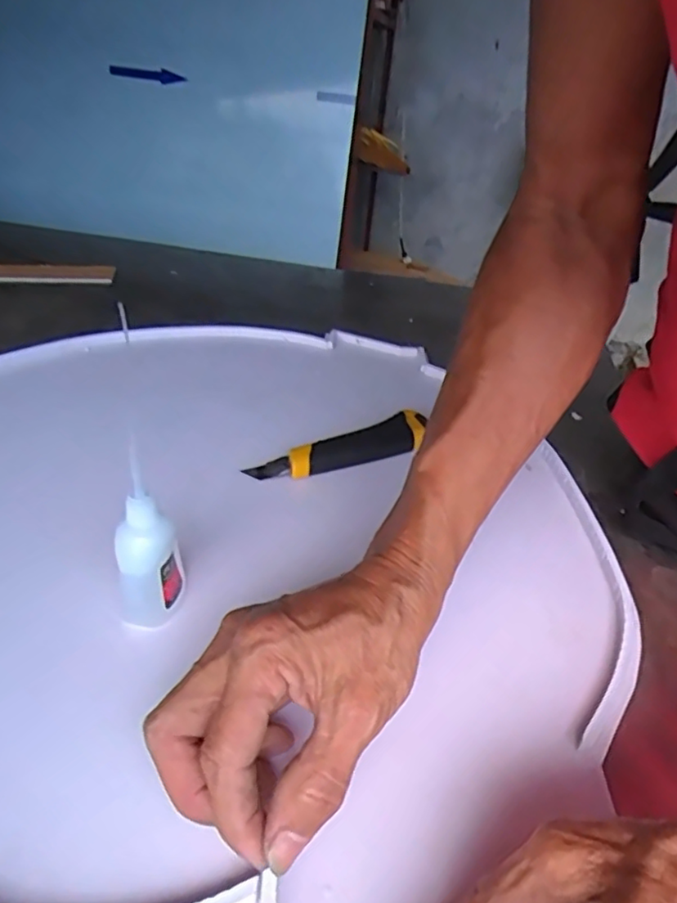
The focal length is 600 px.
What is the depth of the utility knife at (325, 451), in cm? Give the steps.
Edge pixels: (248, 476), (426, 417)
Real size across the line of sight ≈ 14.7 cm
Size in pixels = √((426 - 248)² + (476 - 417)²) = 188 px
Distance from the camera = focal length × real size / size in pixels = 600 × 14.7 / 188 = 46.9 cm
